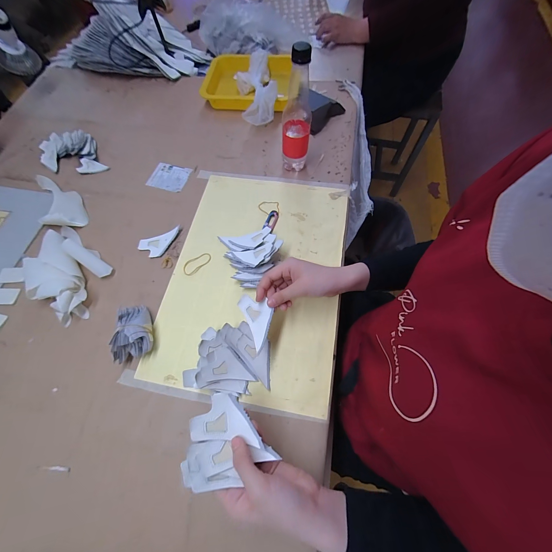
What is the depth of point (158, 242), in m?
0.503
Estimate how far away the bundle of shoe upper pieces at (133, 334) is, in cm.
41.0
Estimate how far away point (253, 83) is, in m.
0.621
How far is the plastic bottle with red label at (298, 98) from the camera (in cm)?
48.0
